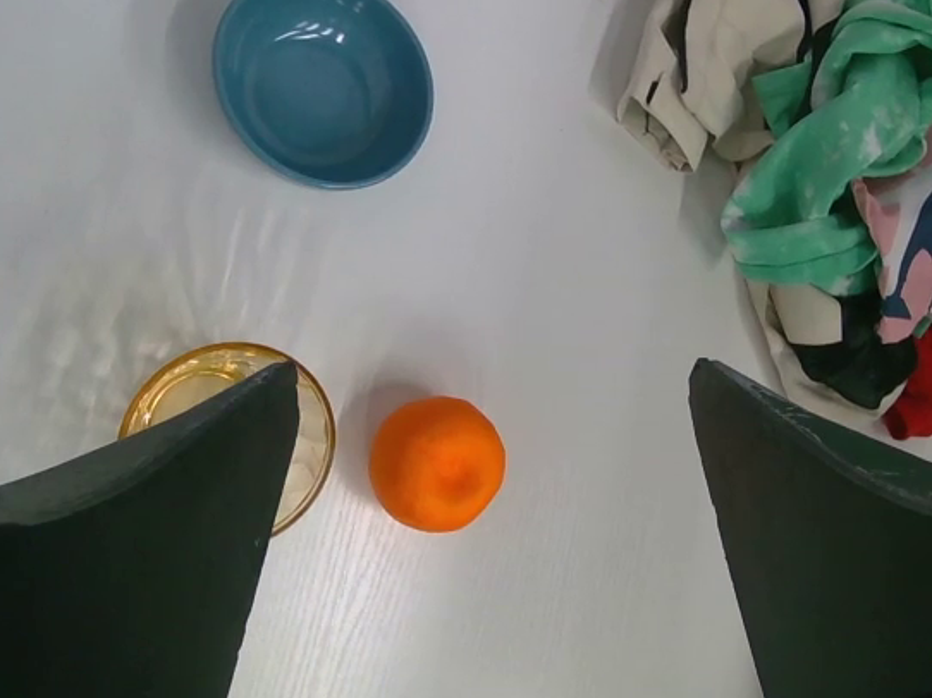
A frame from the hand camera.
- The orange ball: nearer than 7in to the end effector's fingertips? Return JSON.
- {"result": false}
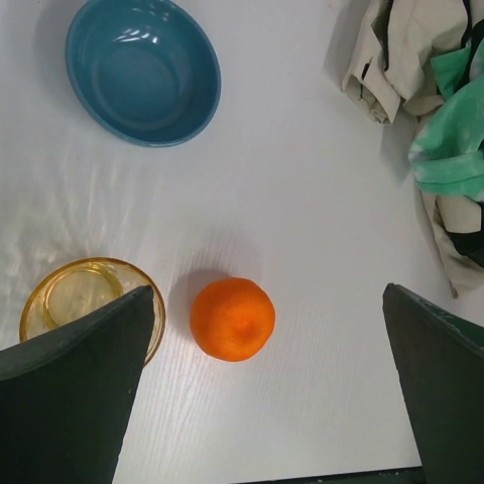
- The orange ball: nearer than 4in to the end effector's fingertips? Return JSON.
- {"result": false}
